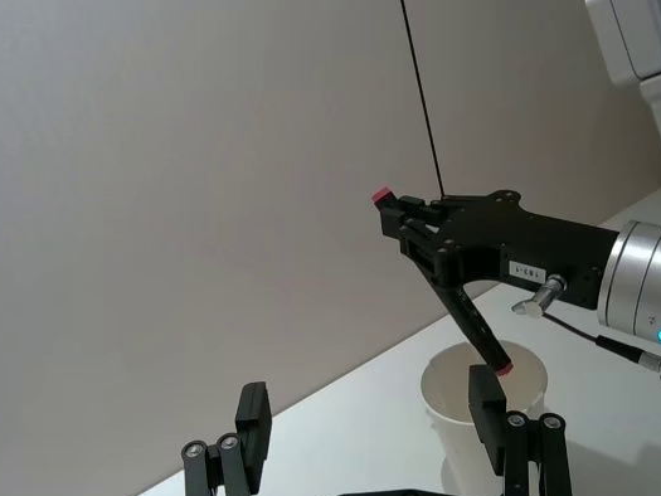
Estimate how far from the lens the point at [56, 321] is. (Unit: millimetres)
I'd say 390 mm.
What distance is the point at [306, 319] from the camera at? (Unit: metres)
Around 0.500 m.
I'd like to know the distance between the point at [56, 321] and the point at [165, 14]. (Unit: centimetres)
Roughly 25.2 cm.
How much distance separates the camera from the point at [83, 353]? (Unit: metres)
Its depth is about 0.406 m.
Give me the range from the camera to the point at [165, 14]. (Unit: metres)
0.378 m, roughly.
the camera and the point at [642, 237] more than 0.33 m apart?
No
